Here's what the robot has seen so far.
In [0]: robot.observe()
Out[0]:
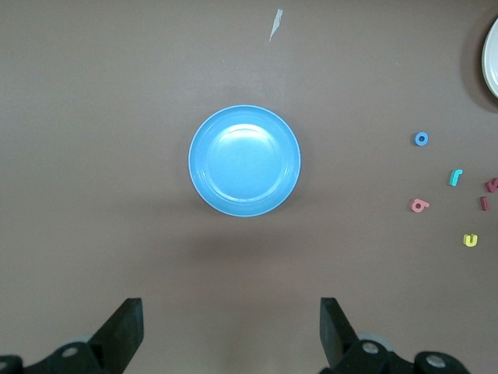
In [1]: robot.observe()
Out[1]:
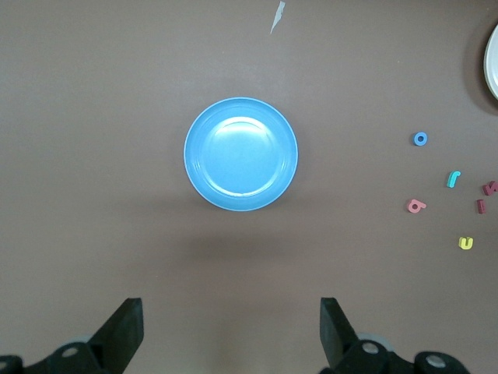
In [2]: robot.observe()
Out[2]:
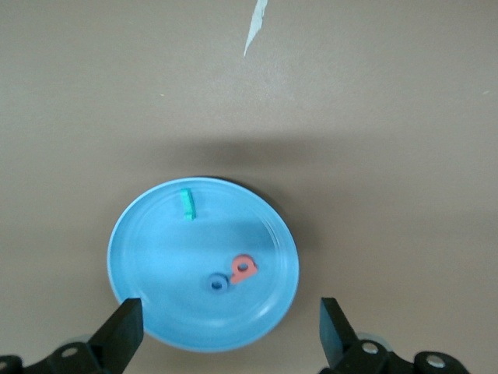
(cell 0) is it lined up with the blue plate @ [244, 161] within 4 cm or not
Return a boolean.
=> False
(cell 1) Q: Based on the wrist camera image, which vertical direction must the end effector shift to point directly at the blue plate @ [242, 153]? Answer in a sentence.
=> Move up in the image.
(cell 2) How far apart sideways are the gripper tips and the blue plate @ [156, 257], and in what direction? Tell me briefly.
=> Something like 9.4 cm to the left.
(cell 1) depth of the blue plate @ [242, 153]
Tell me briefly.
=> Depth: 54.4 cm.
